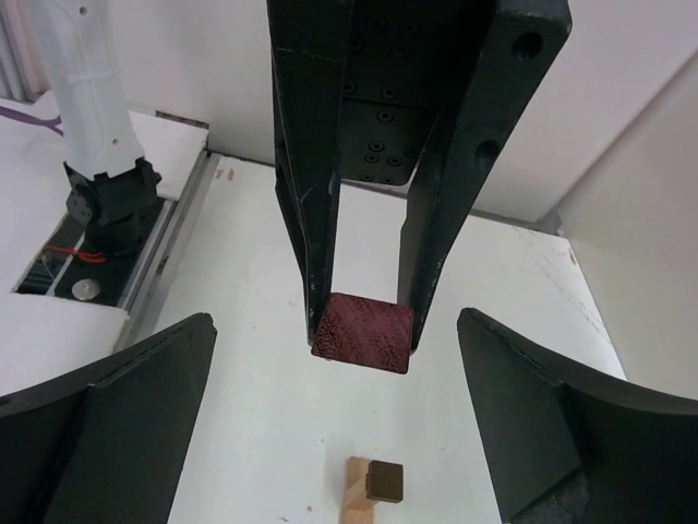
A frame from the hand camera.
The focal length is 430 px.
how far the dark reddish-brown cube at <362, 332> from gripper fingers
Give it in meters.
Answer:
The gap is 0.013 meters.
